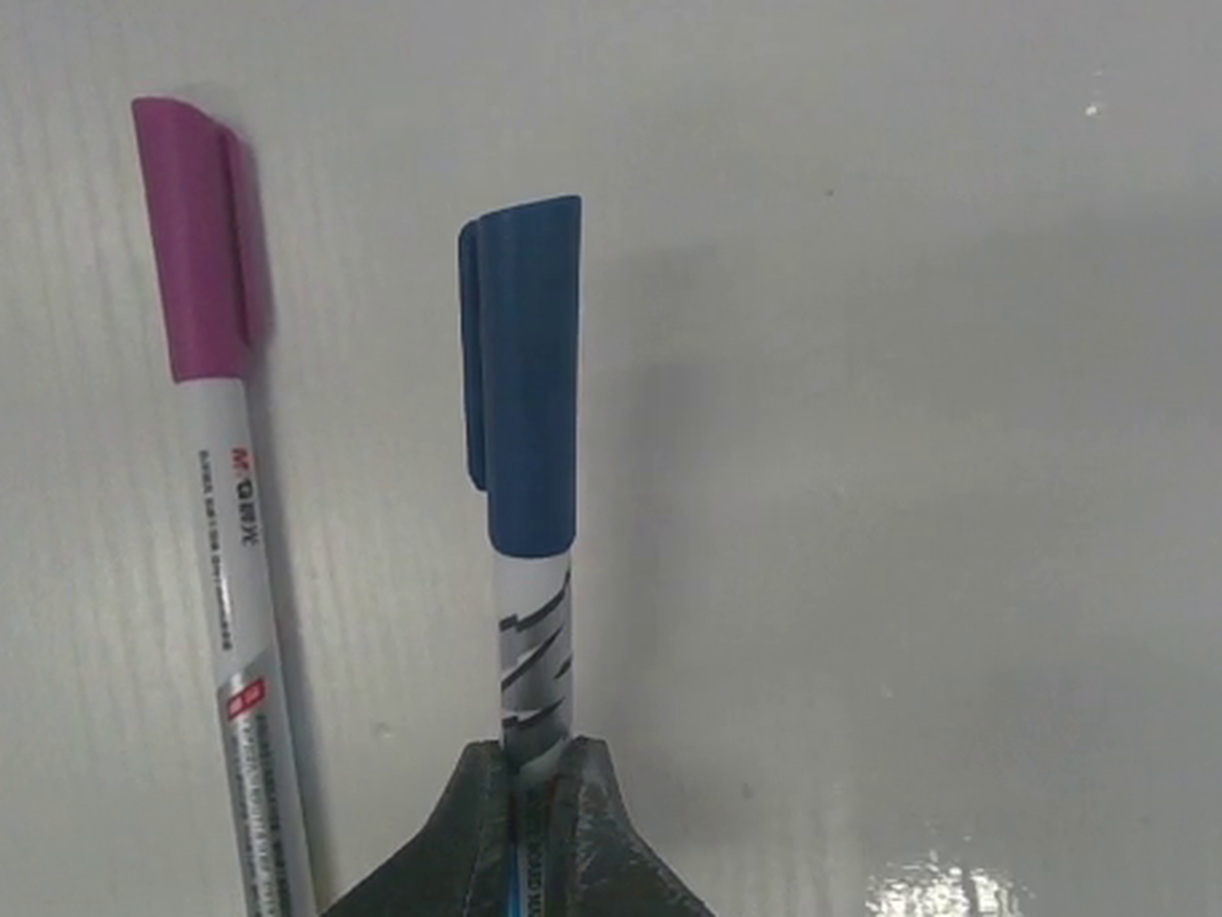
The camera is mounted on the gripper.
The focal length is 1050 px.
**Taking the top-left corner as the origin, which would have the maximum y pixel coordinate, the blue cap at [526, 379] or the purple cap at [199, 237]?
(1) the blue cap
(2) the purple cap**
(1)

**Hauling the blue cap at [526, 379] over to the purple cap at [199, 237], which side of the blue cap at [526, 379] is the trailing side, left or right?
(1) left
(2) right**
(2)

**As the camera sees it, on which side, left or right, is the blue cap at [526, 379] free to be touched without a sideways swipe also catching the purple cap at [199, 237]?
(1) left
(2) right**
(2)

